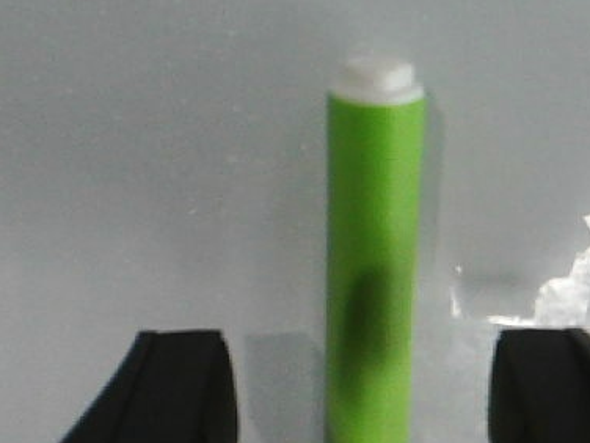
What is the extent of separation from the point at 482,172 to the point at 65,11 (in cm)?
7.6

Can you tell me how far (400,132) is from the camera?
0.117 m

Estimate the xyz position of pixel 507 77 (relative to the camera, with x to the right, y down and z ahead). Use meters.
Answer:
(0.035, -0.024, 0.126)

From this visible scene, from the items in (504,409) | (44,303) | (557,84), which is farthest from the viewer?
(44,303)

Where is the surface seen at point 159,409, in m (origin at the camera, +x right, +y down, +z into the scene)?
(-0.016, 0.022, 0.093)

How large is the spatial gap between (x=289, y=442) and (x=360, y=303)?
0.142ft

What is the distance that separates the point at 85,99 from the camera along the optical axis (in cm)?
13.6

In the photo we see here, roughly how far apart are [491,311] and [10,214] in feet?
0.295

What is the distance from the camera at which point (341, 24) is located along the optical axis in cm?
12.6

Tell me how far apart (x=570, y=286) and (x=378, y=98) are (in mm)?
52

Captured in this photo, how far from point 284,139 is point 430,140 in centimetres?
2.5

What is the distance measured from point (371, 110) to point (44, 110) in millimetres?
60

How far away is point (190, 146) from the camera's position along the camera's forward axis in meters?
0.137

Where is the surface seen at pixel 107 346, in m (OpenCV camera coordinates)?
(-0.036, 0.024, 0.153)

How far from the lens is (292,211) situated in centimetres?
13.9

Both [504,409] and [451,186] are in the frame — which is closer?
[504,409]

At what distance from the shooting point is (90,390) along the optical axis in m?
0.157

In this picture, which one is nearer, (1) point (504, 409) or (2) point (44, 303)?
(1) point (504, 409)

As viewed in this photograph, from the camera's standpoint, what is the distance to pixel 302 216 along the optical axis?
0.139m

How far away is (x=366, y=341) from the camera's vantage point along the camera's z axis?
0.426 feet

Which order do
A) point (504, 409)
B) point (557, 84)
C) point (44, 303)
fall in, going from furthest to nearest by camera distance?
point (44, 303), point (557, 84), point (504, 409)

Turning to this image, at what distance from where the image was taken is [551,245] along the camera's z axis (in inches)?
5.33
